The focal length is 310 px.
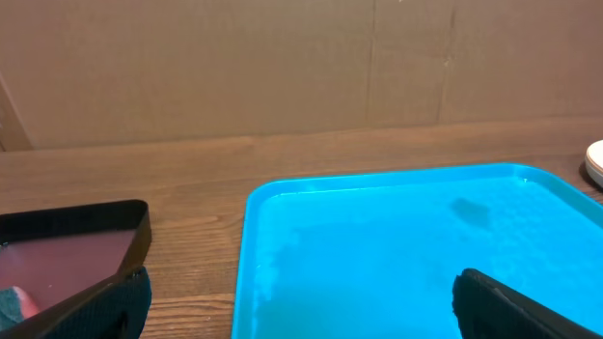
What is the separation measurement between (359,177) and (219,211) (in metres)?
0.193

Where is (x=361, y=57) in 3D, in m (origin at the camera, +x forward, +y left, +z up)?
(0.567, -0.108, 0.202)

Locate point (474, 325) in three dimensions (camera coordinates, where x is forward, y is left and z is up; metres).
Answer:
(0.085, -0.048, -0.043)

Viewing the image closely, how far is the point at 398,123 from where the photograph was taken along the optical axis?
24.82 inches

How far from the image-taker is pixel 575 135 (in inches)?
21.77

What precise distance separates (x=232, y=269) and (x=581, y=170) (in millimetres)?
511

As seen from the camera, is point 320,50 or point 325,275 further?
point 320,50

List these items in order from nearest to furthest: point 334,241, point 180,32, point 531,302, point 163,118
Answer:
point 531,302, point 334,241, point 180,32, point 163,118

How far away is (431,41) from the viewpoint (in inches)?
22.03

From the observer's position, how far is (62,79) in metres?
0.558

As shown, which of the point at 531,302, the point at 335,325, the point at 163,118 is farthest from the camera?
the point at 163,118

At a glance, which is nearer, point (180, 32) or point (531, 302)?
point (531, 302)

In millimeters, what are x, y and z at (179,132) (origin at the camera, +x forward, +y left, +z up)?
(617, 239, 72)

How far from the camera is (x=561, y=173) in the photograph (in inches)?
17.65

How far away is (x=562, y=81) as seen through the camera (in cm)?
60.8

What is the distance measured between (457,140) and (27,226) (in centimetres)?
63.6

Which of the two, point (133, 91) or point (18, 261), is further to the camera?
point (133, 91)

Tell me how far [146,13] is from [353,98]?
1.265 ft

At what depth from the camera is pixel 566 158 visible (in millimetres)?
484

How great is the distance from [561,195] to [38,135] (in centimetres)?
87.4

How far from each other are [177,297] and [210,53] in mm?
416

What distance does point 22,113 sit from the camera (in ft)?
1.913

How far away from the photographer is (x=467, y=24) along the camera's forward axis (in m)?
0.550
